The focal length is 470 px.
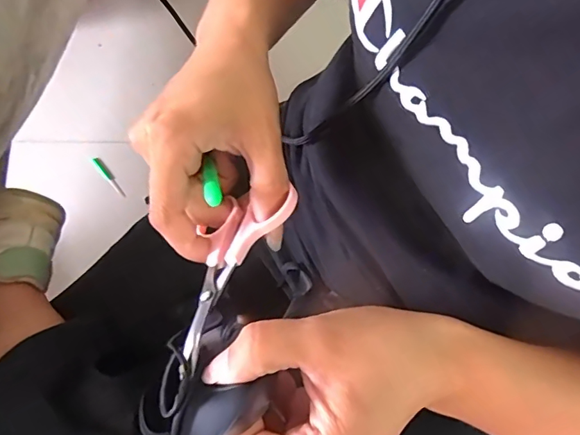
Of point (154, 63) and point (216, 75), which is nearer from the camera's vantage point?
point (216, 75)

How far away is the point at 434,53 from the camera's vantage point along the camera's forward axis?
0.225 m

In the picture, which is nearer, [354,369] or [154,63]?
[354,369]

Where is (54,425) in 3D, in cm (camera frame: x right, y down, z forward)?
(-17.3, 15.3, 35.4)

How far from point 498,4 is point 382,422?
182mm

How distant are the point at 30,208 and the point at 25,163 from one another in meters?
0.641

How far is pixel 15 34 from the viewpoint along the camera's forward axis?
0.496 meters

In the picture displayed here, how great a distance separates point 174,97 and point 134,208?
0.888 meters

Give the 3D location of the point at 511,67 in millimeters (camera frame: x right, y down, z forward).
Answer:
(95, -64, 197)

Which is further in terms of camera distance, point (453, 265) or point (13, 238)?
point (13, 238)

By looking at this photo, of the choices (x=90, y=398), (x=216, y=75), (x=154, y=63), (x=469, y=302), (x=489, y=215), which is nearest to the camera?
(x=489, y=215)

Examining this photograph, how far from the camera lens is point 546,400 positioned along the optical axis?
9.06 inches

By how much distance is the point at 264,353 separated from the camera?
0.633ft

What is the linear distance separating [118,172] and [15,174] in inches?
8.05

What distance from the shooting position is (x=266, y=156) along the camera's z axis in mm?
248

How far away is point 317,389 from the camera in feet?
0.651

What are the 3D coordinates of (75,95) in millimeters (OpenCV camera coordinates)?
(-506, -288, 1134)

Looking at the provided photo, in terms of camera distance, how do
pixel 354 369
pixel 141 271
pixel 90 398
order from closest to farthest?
1. pixel 354 369
2. pixel 90 398
3. pixel 141 271

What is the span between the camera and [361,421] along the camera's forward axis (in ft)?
0.617

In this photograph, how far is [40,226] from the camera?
0.498 m

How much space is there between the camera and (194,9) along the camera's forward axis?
49.87 inches

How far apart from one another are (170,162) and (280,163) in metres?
0.057

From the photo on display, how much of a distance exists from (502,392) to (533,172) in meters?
0.111
